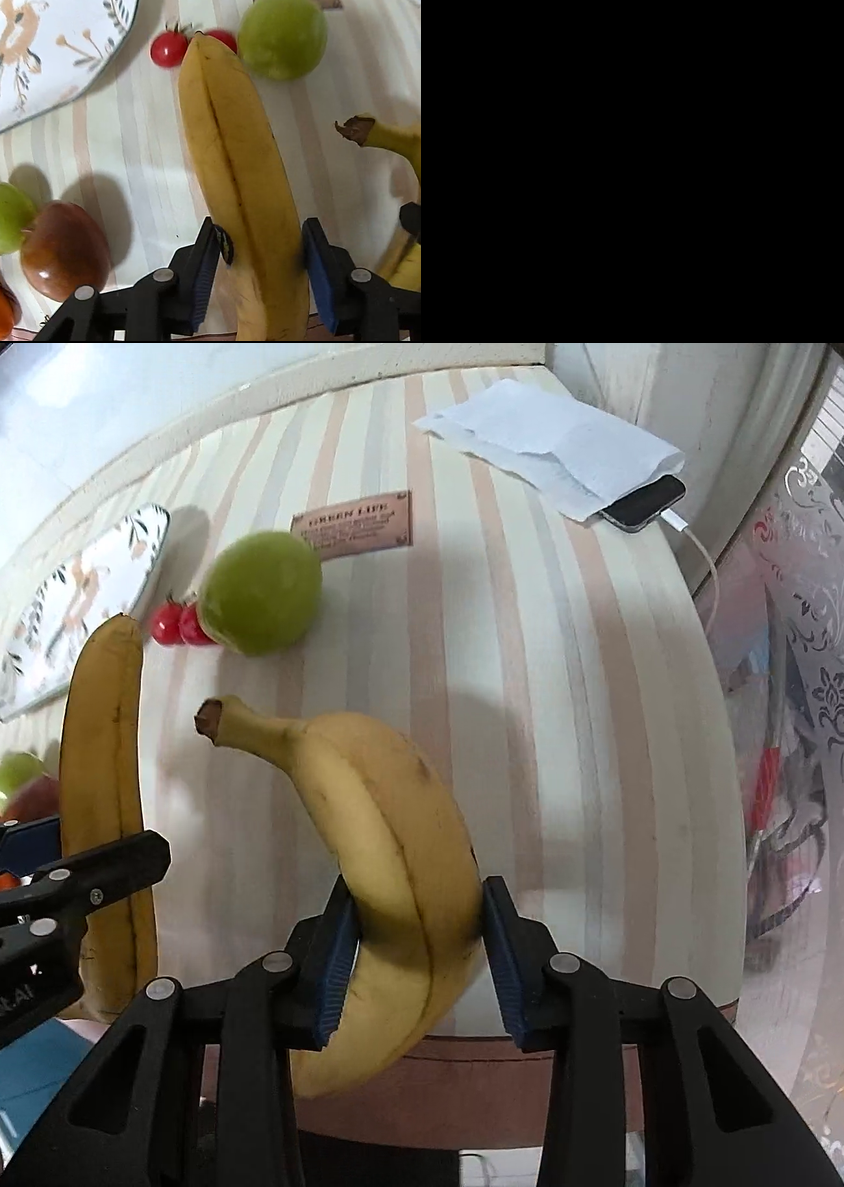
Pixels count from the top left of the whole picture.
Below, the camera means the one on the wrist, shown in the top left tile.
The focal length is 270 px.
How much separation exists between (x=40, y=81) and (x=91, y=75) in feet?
0.207

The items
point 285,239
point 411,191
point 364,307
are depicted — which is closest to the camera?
point 364,307

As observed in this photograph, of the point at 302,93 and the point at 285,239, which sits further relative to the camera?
the point at 302,93

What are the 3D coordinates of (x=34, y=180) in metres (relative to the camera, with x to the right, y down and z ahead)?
(-0.148, 0.011, 0.191)

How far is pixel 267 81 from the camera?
0.176m

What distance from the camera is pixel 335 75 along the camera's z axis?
172mm

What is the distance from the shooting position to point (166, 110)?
0.597 ft

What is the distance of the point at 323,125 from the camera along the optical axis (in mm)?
172

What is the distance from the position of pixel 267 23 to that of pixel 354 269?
13.3 centimetres

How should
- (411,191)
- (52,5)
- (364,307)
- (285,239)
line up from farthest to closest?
(52,5) > (411,191) > (285,239) > (364,307)

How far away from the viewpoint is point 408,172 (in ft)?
0.541

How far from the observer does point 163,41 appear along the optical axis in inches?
6.42

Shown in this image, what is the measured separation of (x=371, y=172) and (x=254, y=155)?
12.4cm

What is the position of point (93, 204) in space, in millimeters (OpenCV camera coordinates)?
(-87, 25, 185)

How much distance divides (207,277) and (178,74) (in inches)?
5.56

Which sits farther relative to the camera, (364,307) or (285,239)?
(285,239)

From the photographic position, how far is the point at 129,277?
0.181 m

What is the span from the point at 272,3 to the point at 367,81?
0.095m

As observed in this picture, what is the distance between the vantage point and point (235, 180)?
0.090m

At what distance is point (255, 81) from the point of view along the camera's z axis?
0.580 feet

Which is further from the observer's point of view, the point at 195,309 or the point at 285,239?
the point at 285,239

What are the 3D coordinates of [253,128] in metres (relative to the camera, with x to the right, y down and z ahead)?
(0.015, -0.015, 0.095)

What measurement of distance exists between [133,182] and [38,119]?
0.105 metres
